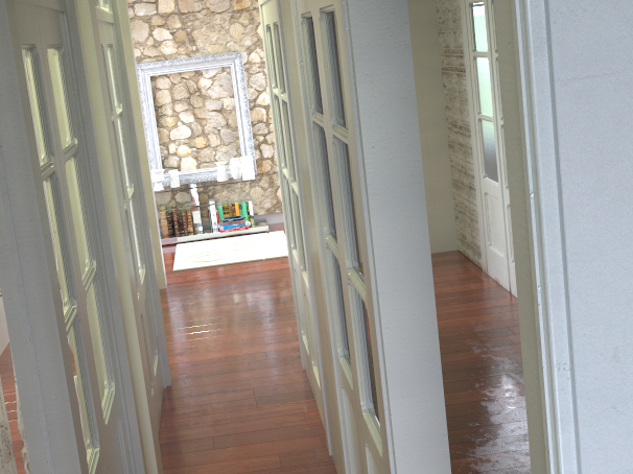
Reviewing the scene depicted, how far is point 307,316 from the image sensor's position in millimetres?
4725

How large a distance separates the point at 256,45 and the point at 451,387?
520cm

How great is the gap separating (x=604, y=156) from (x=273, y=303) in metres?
5.83

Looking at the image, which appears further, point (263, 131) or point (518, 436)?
point (263, 131)

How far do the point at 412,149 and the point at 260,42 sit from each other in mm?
7242

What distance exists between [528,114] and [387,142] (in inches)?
46.4

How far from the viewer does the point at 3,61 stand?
6.72 ft

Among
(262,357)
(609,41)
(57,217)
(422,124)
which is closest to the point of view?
(609,41)

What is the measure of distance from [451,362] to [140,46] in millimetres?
5209

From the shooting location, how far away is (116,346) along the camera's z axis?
342 cm

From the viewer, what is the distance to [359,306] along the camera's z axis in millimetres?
2870

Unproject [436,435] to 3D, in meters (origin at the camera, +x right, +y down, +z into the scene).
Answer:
(0.30, 0.49, 2.36)

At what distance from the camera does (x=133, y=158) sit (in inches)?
198

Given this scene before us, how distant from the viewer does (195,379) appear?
17.8 feet

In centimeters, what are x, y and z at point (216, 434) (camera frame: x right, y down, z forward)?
(-50, 98, 464)

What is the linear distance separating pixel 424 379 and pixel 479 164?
456 centimetres

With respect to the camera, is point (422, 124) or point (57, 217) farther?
point (422, 124)

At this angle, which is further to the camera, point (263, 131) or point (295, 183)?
point (263, 131)

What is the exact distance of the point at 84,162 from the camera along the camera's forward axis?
10.6 feet

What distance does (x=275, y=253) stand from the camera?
8240mm

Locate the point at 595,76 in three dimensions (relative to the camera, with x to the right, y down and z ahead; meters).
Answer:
(0.29, -0.17, 0.99)

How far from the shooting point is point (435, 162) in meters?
7.56

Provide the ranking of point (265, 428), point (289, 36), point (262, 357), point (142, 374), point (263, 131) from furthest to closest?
point (263, 131) → point (262, 357) → point (265, 428) → point (142, 374) → point (289, 36)
